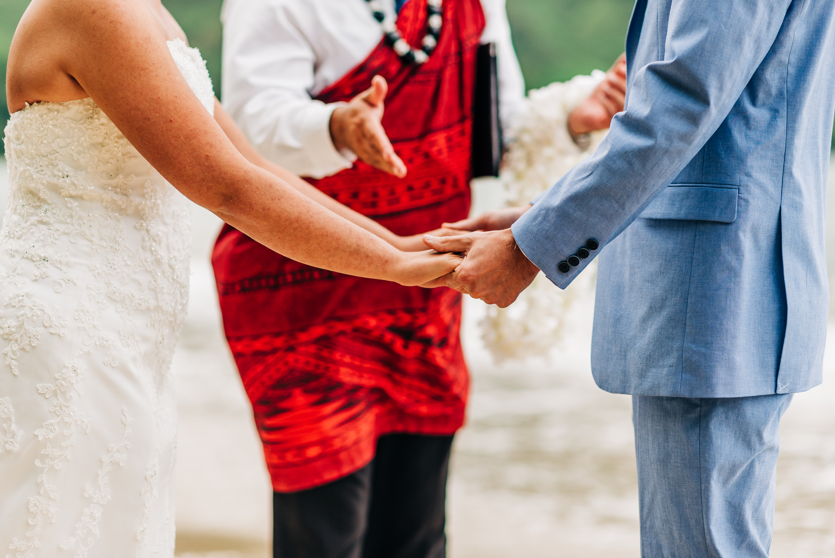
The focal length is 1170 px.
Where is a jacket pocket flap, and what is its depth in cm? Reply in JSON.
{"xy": [695, 203], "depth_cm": 163.4}
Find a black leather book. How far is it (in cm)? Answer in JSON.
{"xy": [486, 114], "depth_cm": 211.7}
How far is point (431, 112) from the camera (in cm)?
208.1
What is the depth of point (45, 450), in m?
1.580
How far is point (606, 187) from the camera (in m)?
1.630
